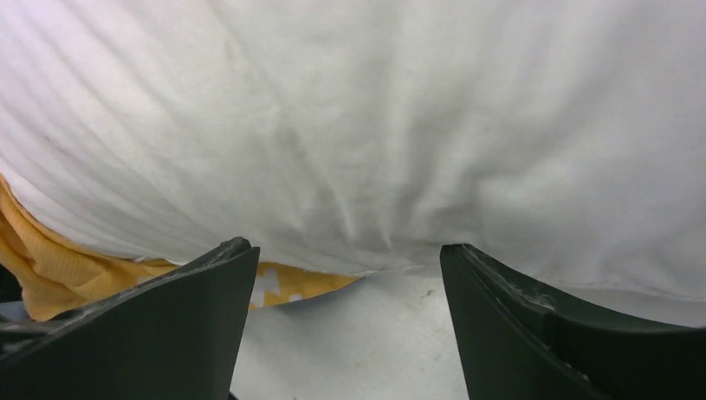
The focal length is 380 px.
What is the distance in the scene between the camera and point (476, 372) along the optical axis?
107 millimetres

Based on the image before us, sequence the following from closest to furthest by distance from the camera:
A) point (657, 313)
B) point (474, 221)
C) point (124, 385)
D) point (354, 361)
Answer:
1. point (124, 385)
2. point (474, 221)
3. point (657, 313)
4. point (354, 361)

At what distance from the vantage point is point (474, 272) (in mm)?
109

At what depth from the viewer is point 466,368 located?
11.8 cm

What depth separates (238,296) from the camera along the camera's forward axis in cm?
12.6

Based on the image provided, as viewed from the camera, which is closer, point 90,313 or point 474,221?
point 90,313

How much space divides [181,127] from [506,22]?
0.112 meters

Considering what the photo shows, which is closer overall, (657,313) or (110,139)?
(110,139)

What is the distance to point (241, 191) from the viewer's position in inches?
5.69

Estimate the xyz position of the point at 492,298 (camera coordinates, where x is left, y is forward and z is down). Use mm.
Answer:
(-35, 95, 25)

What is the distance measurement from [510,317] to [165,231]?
0.152 meters

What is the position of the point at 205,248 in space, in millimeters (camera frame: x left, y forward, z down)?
(70, 179, 23)

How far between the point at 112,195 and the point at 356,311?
0.200m

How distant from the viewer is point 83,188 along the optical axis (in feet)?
0.555

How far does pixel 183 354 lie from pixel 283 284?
0.623ft

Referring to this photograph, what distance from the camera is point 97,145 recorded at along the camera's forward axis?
15.1 centimetres

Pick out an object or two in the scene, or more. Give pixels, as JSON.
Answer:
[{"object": "pillow", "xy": [380, 122]}]

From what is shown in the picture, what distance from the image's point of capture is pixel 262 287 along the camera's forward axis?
27.3cm
